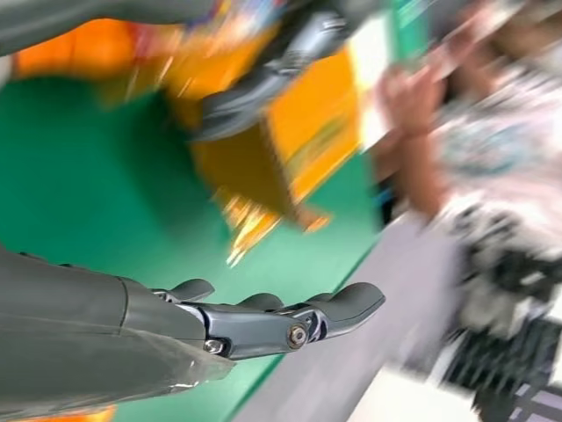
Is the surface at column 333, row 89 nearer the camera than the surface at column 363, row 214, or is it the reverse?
The surface at column 333, row 89.
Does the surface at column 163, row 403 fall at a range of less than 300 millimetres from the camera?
No.
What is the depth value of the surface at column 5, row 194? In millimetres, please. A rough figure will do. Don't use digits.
Two hundred thirty-six millimetres.
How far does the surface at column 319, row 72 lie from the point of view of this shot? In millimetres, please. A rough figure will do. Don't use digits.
Four hundred seventeen millimetres.
